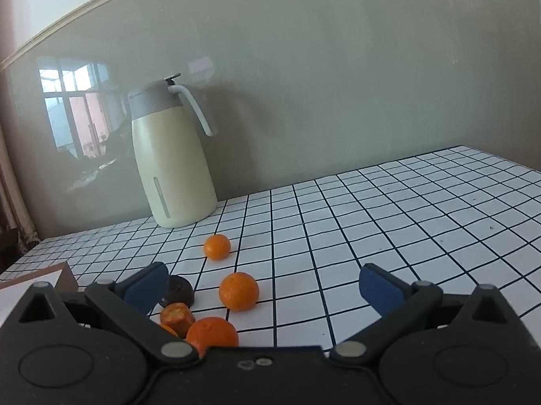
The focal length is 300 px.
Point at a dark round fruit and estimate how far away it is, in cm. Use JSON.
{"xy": [180, 290], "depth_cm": 29.8}
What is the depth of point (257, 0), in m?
0.540
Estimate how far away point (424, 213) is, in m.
0.361
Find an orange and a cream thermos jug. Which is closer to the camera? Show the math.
Orange: pixel (237, 288), depth ≈ 26.8 cm
Cream thermos jug: pixel (169, 154), depth ≈ 50.4 cm
Comparison: 26.8 < 50.4
Closer to the camera: orange
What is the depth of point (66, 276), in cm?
35.1
